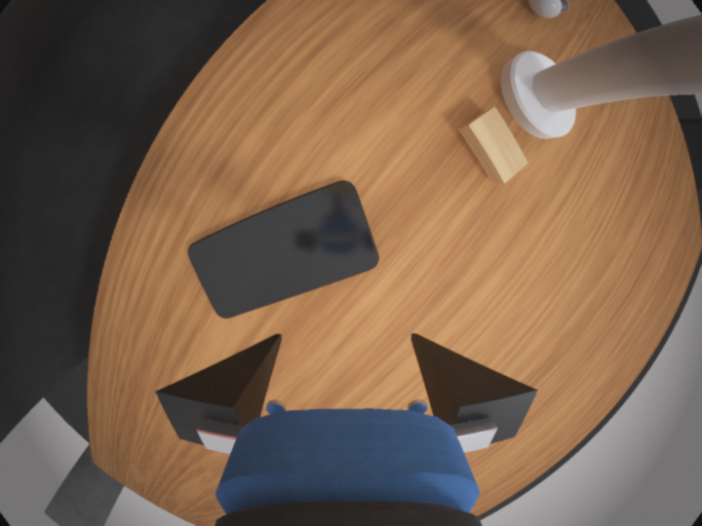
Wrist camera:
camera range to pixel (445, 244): 22.3 cm.
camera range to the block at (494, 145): 18.2 cm.
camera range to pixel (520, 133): 19.7 cm.
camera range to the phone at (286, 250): 21.0 cm.
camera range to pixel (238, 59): 16.9 cm.
